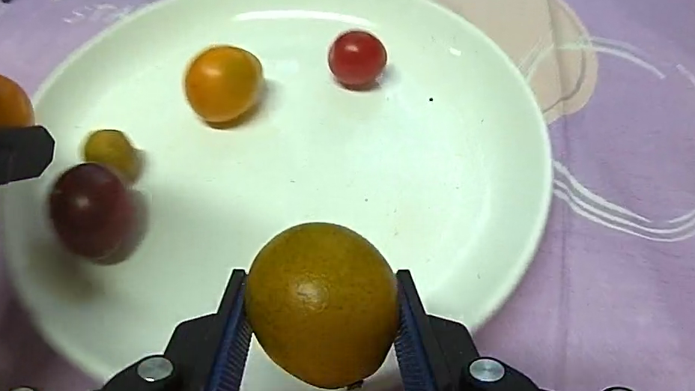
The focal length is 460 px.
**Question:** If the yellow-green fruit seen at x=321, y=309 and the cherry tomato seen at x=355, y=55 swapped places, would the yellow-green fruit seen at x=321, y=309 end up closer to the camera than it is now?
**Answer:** No.

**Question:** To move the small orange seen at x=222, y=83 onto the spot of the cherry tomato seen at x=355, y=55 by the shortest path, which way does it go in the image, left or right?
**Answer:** Right.

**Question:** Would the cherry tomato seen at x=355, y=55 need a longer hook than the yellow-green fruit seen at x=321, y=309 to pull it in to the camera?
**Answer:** Yes.

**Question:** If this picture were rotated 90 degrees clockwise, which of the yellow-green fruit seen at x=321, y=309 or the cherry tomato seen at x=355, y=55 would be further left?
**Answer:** The yellow-green fruit.

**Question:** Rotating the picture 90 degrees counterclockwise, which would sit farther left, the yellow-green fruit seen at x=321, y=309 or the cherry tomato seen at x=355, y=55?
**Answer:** The cherry tomato.

